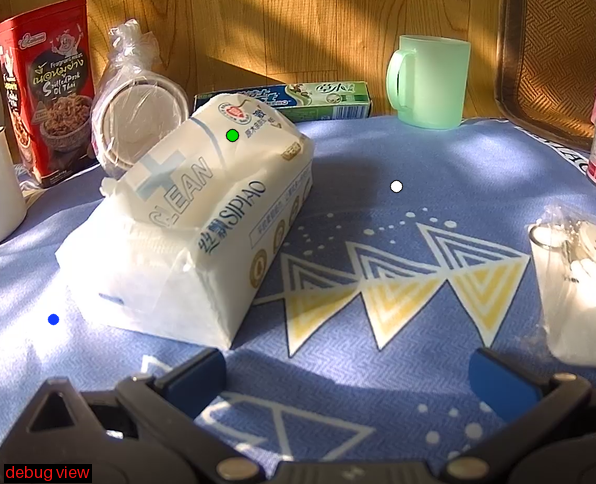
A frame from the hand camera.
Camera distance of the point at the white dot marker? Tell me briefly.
Close to 10.5 inches.
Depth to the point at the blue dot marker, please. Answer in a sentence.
I'd say 7.1 inches.
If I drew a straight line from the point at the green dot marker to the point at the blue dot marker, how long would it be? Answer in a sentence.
My estimate is 5.5 inches.
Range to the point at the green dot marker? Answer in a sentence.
That's 7.6 inches.
